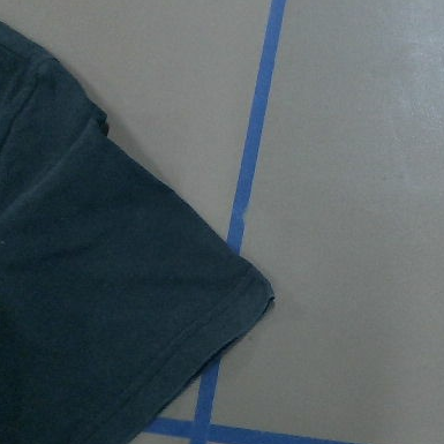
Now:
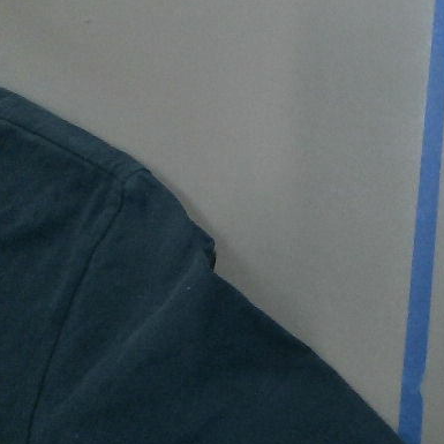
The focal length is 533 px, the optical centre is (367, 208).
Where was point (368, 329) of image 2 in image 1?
[212, 178]
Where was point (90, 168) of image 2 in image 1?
[10, 57]
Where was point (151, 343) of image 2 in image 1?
[56, 181]
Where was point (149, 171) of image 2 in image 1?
[56, 60]
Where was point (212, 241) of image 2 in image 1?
[105, 115]
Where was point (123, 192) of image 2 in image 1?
[37, 74]
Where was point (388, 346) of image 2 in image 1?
[225, 189]
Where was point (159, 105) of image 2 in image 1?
[65, 9]
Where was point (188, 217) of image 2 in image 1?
[85, 96]
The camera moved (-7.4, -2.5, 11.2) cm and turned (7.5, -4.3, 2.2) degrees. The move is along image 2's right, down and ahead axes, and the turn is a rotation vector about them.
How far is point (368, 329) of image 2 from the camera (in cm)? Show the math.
Match in image 1: (212, 178)
Lens distortion: small
Without the rotation = (212, 178) rotated by (-7.5, 4.3, -2.2) degrees = (255, 253)
Shift in x = 255 - 368 = -113 px
Pixels from centre = 255 - 367 = -112 px
Depth = (focal length × move right - pixels from centre × move ahead) / shift = (533 × (-7.4) - (-112) × 11.2) / (-113) = (-3944.2 - (-1254.4)) / (-113) = -2689.8 / (-113) = 23.8 cm
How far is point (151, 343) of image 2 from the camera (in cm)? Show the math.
Match in image 1: (56, 181)
Lens distortion: small
Without the rotation = (56, 181) rotated by (-7.5, 4.3, -2.2) degrees = (107, 261)
Shift in y = 261 - 343 = -82 px
Pixels from centre = 261 - 208 = 53 px
Depth = (focal length × move down - pixels from centre × move ahead) / shift = (533 × (-2.5) - 53 × 11.2) / (-82) = (-1332.5 - 593.6) / (-82) = -1926.1 / (-82) = 23.5 cm
